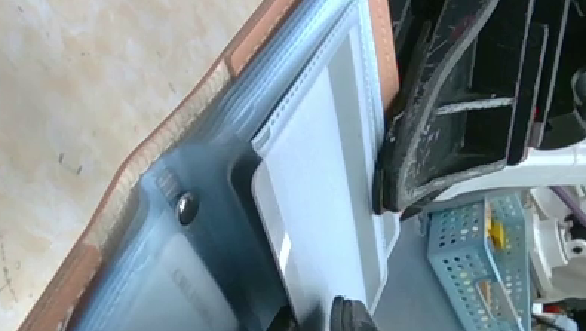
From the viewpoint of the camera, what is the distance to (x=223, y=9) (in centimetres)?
55.7

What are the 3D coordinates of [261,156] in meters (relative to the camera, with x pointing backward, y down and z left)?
(-0.113, -0.001, 0.005)

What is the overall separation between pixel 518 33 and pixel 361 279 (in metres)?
0.10

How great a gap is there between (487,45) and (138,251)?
0.17 metres

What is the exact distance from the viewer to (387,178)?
17.5 centimetres

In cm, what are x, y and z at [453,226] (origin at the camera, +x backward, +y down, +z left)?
(-85.2, 8.2, -21.6)

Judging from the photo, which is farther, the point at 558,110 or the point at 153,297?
the point at 558,110

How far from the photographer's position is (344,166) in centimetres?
15.4

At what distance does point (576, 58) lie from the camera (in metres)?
0.33

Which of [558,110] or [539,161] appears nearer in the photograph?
[558,110]

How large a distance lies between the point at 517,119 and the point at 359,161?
92 millimetres

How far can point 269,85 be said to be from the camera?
0.390 feet

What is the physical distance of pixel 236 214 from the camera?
0.11 metres

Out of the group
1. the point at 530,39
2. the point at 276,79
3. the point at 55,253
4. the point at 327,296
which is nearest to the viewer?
the point at 276,79

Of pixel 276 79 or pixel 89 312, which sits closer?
pixel 89 312

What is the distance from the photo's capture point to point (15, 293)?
305 mm

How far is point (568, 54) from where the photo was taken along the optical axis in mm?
329

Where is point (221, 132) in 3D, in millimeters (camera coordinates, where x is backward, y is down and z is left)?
(-109, -5, 12)

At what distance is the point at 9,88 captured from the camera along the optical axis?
1.115 ft

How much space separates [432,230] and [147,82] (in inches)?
20.87

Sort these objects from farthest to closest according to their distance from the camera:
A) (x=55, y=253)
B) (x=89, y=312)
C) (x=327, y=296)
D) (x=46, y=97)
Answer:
(x=46, y=97) → (x=55, y=253) → (x=327, y=296) → (x=89, y=312)

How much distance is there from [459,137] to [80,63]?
25.1 cm
